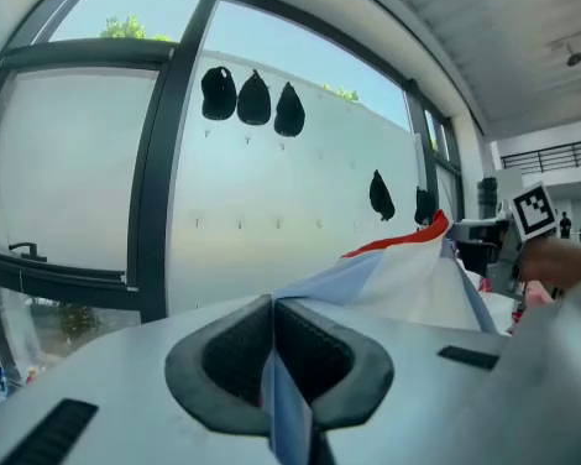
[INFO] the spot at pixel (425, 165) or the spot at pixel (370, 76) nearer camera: spot at pixel (370, 76)
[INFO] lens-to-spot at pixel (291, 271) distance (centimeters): 75.6
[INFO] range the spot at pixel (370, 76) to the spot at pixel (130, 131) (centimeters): 150.9
